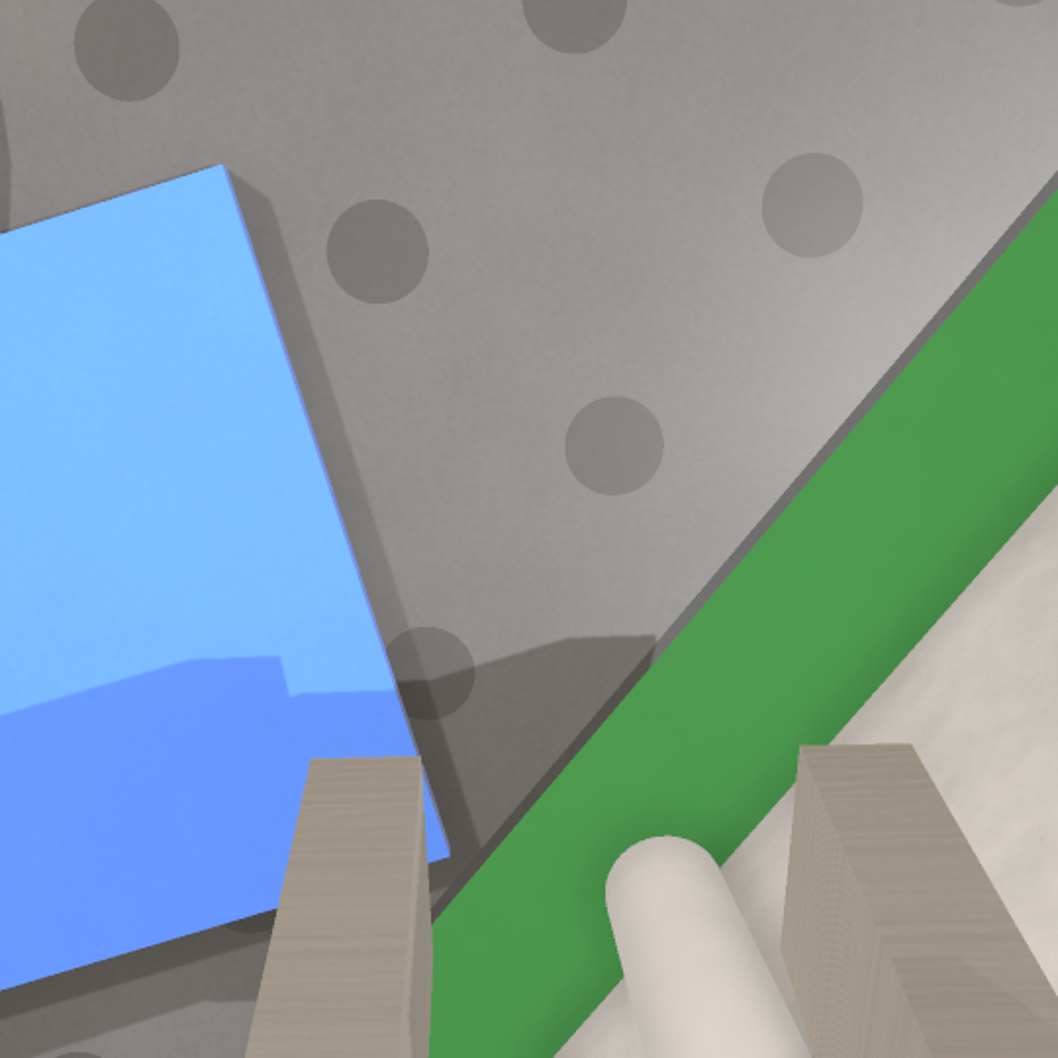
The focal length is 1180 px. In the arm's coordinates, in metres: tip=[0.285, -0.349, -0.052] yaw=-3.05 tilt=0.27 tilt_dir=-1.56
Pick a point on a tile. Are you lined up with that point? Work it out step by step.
Tile: pixel (51, 610)
Spot straight below the gripper: (579, 750)
Offset right in the picture ≈ -0.059 m
Offset up in the picture ≈ 0.021 m
Picture right, in the arm's axes = (cos(yaw), sin(yaw)) = (cos(-3.05), sin(-3.05)) = (-0.996, -0.091)
Picture up, in the arm's axes = (-sin(yaw), cos(yaw)) = (0.091, -0.996)
Move = offset right × picture right + offset up × picture up = -0.059 × (-0.996, -0.091) + 0.021 × (0.091, -0.996) = (0.061, -0.016) m
Target = tip + move = (0.285, -0.349) + (0.061, -0.016) = (0.346, -0.365) m
Distance to move = √(0.061² + (-0.016)²) = 0.063 m
Lined up (within 0.02 m)? 0.063 ≥ 0.02, so no
